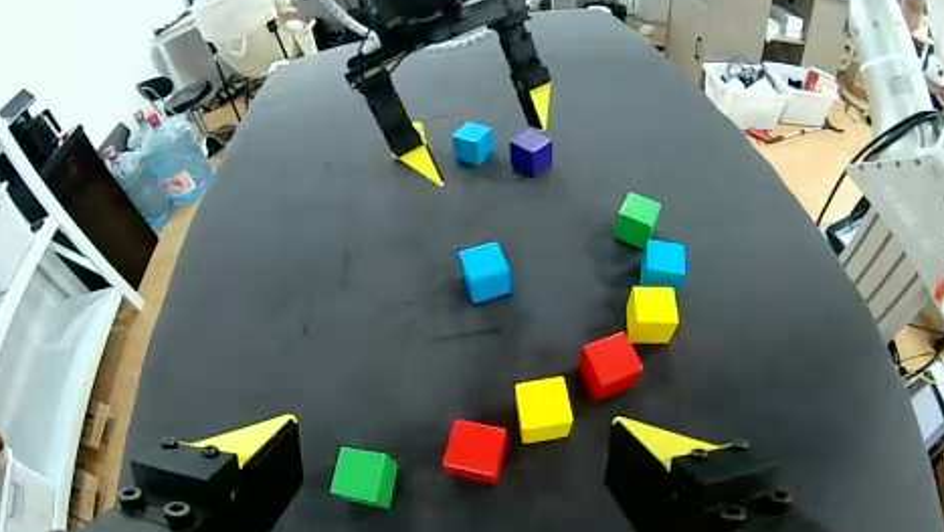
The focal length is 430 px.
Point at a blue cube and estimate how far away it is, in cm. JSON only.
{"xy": [488, 278], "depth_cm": 30.5}
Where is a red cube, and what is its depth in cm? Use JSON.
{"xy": [609, 361], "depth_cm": 24.7}
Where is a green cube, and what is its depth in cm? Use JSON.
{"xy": [362, 472], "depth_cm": 22.4}
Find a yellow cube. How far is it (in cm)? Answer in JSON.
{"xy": [542, 399], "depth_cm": 23.9}
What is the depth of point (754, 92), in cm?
146.7
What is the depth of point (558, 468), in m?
0.236
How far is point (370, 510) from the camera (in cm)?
23.4
